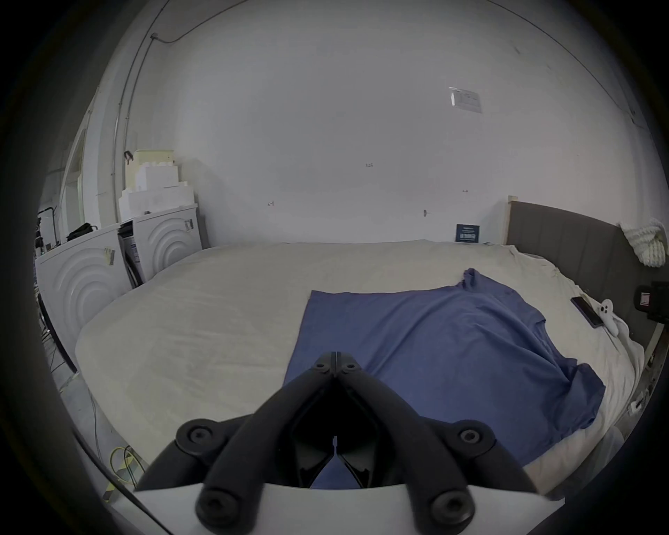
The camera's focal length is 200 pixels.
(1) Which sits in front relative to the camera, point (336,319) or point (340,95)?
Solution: Point (336,319)
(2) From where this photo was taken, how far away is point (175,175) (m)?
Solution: 0.983 metres
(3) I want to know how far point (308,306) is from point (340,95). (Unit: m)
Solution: 1.221 metres
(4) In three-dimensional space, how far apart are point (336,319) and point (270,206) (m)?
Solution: 1.041 metres
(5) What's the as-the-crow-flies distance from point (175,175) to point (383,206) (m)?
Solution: 1.442 metres
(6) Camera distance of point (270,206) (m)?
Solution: 1.225 metres
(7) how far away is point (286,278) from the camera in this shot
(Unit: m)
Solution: 0.671 metres
